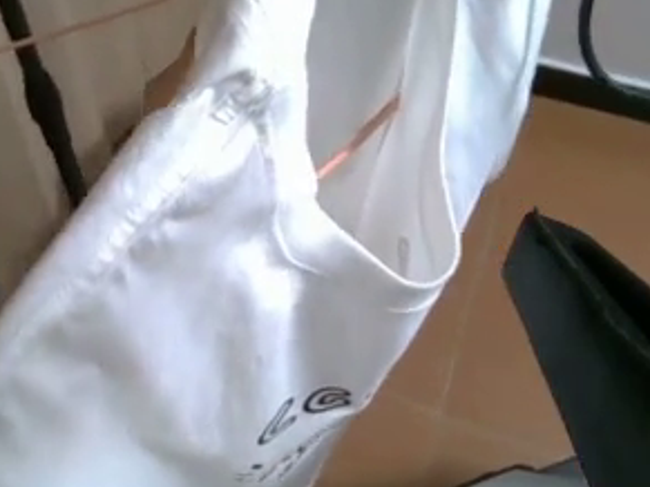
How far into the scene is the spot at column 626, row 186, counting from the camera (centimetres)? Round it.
169 cm.
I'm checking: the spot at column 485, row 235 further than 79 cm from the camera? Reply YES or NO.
YES.
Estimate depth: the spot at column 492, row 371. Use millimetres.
1440 mm.
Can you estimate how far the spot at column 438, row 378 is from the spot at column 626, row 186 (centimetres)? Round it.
62 cm.
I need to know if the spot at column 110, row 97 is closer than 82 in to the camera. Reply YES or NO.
YES.
